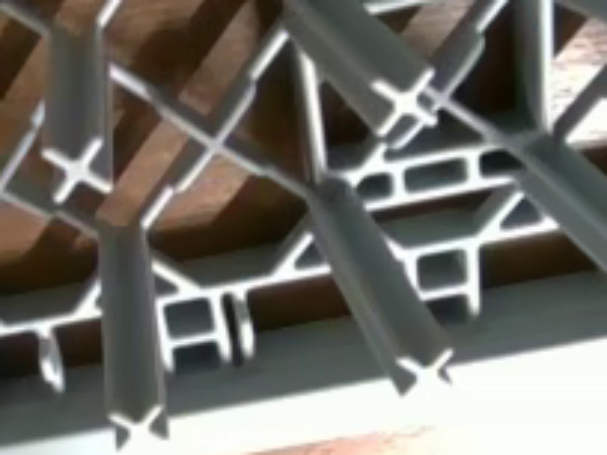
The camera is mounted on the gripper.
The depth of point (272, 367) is 0.27 meters.
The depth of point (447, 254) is 0.27 meters.
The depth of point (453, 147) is 0.25 meters.
